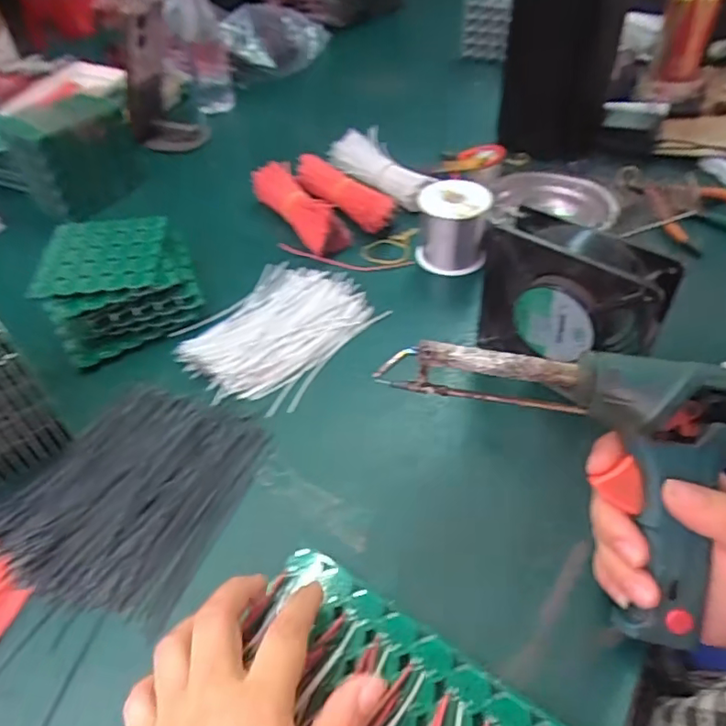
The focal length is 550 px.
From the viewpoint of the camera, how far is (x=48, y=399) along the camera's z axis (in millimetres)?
383

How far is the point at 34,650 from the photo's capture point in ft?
1.012

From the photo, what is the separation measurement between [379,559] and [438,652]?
0.064 meters

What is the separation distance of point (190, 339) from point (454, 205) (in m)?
0.263

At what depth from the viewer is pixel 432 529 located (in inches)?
14.04

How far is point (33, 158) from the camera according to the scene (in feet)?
1.960

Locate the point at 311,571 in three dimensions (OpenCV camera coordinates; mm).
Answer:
(-30, 123, 325)

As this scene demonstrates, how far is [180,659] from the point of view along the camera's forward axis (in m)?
0.255

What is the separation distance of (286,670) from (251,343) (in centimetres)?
27.5

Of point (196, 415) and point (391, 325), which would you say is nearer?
point (196, 415)

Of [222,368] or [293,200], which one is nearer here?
[222,368]

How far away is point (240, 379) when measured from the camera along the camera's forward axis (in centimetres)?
44.0

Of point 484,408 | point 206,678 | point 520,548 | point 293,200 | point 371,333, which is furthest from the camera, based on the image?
point 293,200

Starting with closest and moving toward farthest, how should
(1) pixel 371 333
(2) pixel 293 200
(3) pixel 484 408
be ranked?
(3) pixel 484 408, (1) pixel 371 333, (2) pixel 293 200

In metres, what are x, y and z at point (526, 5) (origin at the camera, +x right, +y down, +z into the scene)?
(0.143, -0.312, 0.482)

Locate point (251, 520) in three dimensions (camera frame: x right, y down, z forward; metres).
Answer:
(-0.073, 0.104, 0.364)

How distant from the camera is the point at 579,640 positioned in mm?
300

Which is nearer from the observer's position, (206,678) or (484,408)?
(206,678)

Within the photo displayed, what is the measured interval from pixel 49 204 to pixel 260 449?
459 mm

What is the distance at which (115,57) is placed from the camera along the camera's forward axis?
953 mm

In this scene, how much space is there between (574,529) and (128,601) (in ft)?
0.891

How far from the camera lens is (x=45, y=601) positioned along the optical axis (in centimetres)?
32.5

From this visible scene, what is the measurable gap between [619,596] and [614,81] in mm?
762
